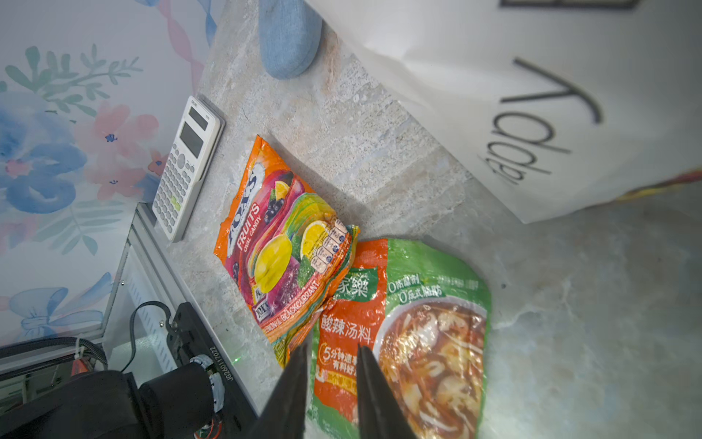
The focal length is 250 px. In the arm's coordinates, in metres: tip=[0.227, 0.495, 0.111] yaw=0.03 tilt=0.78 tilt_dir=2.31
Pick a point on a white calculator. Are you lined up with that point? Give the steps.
White calculator: at (201, 127)
Going straight down, the gripper lands at: (405, 311)
Gap right in the picture: about -0.242 m
Gap up in the picture: about 0.173 m
Picture right, in the arm's axes = (cos(yaw), sin(yaw)) = (cos(0.03), sin(0.03)) = (1.000, 0.030)
Picture up, in the arm's axes = (-sin(yaw), cos(yaw)) = (-0.030, 1.000)
Move = gap right * picture right + gap up * picture up = -0.242 * (1.000, 0.030) + 0.173 * (-0.030, 1.000) = (-0.247, 0.166) m
Goal = tip + move = (0.227, 0.495) + (-0.247, 0.166) = (-0.020, 0.661) m
Length of the move = sqrt((-0.247)^2 + 0.166^2) = 0.298 m
Lined up (within 0.02 m)? 0.298 >= 0.02, so no
